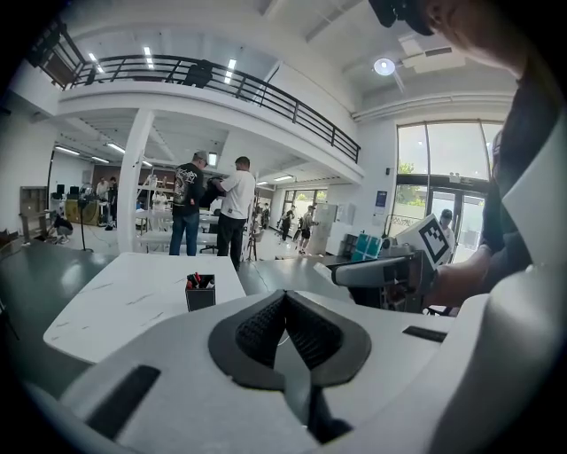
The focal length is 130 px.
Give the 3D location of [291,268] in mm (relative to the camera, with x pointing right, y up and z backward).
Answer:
(178, -909, -2735)

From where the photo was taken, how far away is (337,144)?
3.464 meters

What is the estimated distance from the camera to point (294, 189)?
5.992 m

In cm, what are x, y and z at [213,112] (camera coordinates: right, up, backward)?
(-115.1, 185.2, -165.0)

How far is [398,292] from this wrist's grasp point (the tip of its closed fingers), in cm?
16.4

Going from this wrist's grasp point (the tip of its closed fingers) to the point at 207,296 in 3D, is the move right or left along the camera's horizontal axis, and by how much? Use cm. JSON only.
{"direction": "left", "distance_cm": 23.8}

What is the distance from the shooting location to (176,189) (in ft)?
4.620

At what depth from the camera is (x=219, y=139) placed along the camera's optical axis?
292.2cm

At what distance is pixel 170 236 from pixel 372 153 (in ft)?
19.287

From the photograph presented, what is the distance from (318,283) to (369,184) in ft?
11.462

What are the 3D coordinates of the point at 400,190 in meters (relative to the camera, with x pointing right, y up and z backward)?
(3.507, 1.054, -3.212)

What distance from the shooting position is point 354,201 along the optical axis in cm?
417.6

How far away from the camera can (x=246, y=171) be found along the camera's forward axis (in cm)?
186.0

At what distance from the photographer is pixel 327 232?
4.528m

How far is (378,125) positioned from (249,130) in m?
4.380

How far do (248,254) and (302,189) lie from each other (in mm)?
4052

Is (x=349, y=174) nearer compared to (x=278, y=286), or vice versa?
(x=278, y=286)

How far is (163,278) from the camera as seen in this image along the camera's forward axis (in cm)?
46.7

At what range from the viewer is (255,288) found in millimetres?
1776

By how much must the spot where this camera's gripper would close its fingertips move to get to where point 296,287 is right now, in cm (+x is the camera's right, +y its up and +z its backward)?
(19.6, -93.7, -188.3)

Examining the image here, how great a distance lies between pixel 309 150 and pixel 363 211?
2607mm

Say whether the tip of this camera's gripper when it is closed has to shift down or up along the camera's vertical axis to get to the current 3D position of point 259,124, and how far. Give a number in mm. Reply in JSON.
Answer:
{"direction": "up", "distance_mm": 1883}

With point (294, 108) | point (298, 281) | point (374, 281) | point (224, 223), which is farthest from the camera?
point (294, 108)

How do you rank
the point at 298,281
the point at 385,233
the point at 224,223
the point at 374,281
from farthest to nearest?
the point at 385,233 > the point at 298,281 > the point at 224,223 > the point at 374,281

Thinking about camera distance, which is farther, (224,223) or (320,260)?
(320,260)

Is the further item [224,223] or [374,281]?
[224,223]

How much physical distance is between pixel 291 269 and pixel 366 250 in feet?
6.229
